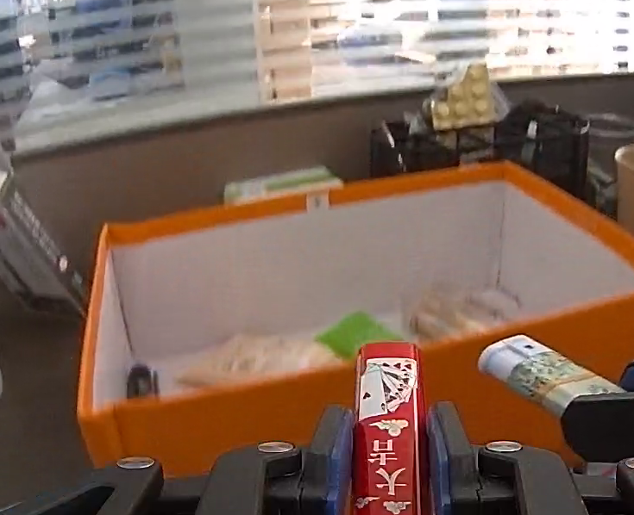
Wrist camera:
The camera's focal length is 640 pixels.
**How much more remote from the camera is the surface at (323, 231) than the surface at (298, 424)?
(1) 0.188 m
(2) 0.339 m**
1

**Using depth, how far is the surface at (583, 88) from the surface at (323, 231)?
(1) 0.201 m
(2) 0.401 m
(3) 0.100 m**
2

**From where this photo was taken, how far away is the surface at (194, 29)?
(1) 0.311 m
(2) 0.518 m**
2

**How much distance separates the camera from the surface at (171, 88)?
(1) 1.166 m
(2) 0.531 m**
2

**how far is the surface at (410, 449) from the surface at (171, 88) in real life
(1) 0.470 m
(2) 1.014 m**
1

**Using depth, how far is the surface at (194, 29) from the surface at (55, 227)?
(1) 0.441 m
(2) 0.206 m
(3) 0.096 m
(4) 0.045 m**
2

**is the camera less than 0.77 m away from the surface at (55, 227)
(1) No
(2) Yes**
2

